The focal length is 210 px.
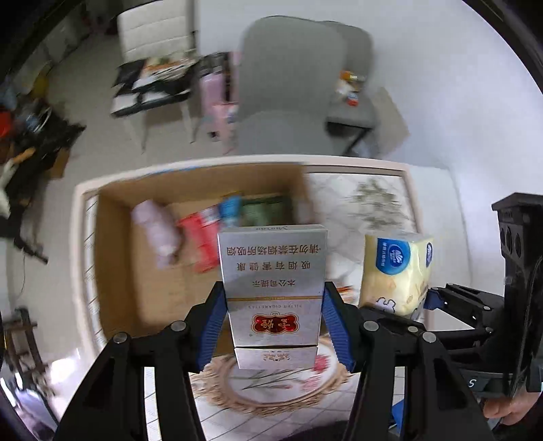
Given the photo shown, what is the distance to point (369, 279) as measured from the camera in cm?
15.0

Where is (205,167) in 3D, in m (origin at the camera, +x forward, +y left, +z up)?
(0.277, 0.097, 0.092)

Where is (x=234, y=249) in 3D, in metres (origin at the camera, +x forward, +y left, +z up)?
(0.111, 0.021, -0.010)

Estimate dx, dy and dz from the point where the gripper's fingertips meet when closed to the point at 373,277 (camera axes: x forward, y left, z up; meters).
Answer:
(0.017, -0.079, -0.002)

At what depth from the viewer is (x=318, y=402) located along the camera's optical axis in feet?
1.113

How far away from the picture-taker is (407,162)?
0.823m

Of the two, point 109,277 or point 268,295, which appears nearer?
point 268,295

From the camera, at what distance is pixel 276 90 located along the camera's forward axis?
26.80 inches

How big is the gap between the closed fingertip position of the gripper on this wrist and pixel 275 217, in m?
0.225

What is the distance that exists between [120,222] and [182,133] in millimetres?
1106

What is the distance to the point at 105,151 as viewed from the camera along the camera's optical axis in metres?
1.041

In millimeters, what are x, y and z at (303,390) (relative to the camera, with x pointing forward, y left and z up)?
(341, -65, -338)

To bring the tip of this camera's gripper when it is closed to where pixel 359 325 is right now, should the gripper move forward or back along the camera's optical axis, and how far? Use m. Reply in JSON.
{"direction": "back", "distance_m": 0.048}

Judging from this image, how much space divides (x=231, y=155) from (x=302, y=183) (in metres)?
0.981

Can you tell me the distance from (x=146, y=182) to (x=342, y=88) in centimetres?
100.5

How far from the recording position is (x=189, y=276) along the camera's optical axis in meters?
0.343

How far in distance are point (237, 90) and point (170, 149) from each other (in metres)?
0.721

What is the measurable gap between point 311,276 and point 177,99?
103.9cm

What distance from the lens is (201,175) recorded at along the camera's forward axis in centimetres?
29.1

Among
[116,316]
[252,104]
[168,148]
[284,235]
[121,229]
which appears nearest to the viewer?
[284,235]

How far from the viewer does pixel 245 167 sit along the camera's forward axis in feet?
0.974

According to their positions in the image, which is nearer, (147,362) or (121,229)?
(147,362)

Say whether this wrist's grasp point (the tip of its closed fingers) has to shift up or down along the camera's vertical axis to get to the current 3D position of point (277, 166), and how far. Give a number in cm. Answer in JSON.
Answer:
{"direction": "up", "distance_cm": 13.3}

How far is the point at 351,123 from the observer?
0.917 metres

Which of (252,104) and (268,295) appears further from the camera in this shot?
(252,104)

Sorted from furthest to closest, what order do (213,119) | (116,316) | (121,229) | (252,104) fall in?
(213,119) → (252,104) → (121,229) → (116,316)

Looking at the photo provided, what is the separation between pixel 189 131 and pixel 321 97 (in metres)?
0.785
